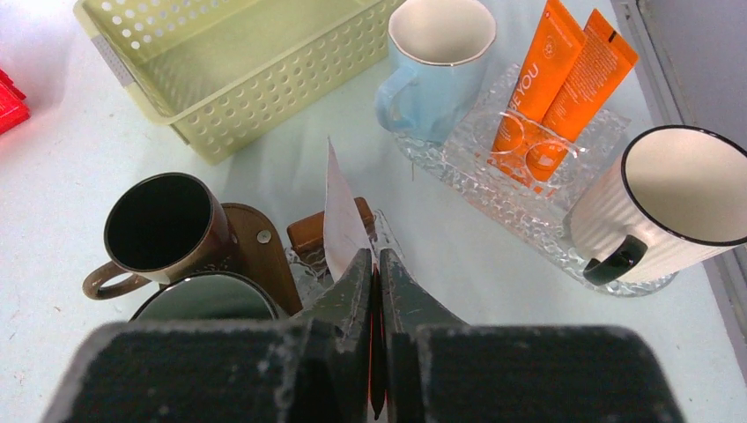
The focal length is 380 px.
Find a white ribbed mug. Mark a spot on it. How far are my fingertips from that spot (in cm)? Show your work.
Where the fingertips would meet: pixel (375, 256), depth ≈ 14.9 cm
White ribbed mug: pixel (677, 185), depth ≈ 27.2 cm
Forward = object depth - fingertip depth = 27.2 - 14.9 = 12.3 cm
Right of the fingertips ≈ 22.0 cm
Down from the fingertips ≈ -3.7 cm
Distance = √(forward² + right² + down²) = √(12.3² + 22.0² + (-3.7)²) = 25.5 cm
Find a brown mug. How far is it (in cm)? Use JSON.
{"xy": [169, 237], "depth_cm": 26.6}
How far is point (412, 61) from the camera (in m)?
0.275
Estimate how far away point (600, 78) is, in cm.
23.4
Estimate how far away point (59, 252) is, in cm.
34.6
